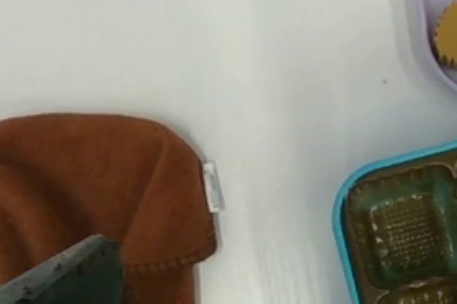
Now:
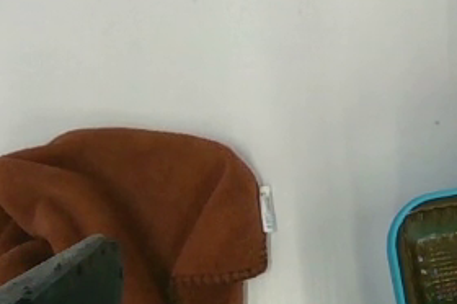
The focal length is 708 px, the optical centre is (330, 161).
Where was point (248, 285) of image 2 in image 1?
[198, 268]
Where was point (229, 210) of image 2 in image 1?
[170, 192]
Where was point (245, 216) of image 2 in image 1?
[188, 198]
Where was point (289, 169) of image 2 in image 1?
[232, 142]
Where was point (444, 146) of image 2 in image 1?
[393, 106]
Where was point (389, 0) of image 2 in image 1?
out of view
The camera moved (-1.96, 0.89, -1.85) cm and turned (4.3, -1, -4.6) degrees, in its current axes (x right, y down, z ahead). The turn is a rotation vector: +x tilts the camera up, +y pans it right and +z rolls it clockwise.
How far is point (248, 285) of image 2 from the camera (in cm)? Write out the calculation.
In image 1: (198, 268)
Lens distortion: small
With the camera's turn undone = (198, 268) rotated by (-4.3, 1, 4.6) degrees = (199, 312)
Parallax in x = 199 - 248 = -49 px
Pixels from centre = 199 - 330 = -131 px
Depth = (focal length * move right - pixels from centre * move ahead) / parallax = (708 * (-1.96) - (-131) * (-1.85)) / (-49) = (-1387.68 - 242.35) / (-49) = -1630.03 / (-49) = 33.3 cm
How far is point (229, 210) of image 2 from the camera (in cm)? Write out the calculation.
In image 1: (170, 192)
Lens distortion: small
With the camera's turn undone = (170, 192) rotated by (-4.3, 1, 4.6) degrees = (178, 233)
Parallax in x = 178 - 229 = -51 px
Pixels from centre = 178 - 330 = -152 px
Depth = (focal length * move right - pixels from centre * move ahead) / parallax = (708 * (-1.96) - (-152) * (-1.85)) / (-51) = (-1387.68 - 281.2) / (-51) = -1668.88 / (-51) = 32.7 cm
